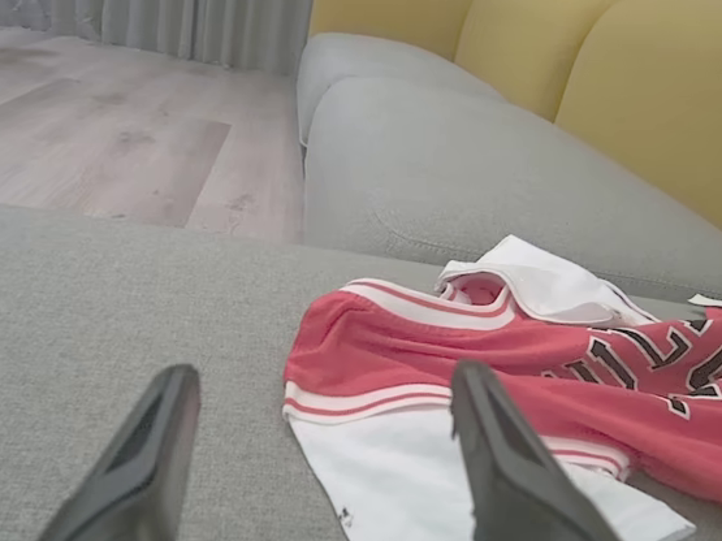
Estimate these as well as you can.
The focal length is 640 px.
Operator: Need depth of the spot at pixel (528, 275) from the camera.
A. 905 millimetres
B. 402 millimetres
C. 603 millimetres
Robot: B
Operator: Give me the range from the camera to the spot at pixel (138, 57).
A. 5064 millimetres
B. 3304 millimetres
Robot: B
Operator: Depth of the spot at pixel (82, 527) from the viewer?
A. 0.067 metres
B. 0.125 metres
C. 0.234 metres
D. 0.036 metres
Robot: A
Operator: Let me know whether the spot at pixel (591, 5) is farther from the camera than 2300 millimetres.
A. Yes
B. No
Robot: B
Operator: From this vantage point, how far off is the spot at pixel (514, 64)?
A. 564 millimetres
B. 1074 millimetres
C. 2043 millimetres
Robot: C
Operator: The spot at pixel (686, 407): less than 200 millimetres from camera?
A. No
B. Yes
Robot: A
